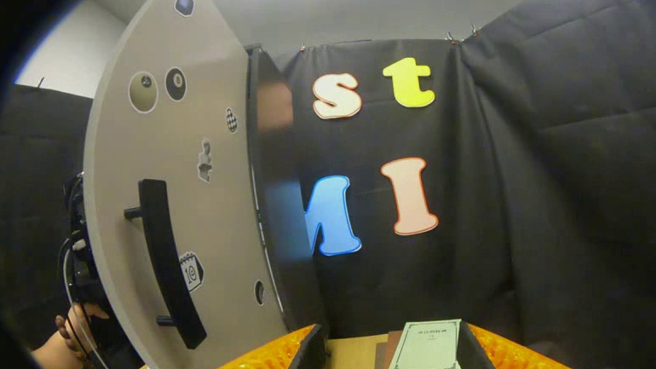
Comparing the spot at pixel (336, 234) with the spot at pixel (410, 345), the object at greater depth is the spot at pixel (336, 234).
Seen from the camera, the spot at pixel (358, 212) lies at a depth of 85 centimeters.
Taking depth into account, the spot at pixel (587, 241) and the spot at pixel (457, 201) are 44 centimeters apart.
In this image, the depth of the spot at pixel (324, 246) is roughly 85 centimeters.
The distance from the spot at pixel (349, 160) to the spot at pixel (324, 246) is 33 centimeters.
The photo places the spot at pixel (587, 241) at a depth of 45 centimeters.
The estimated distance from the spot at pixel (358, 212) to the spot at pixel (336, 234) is 11 centimeters.
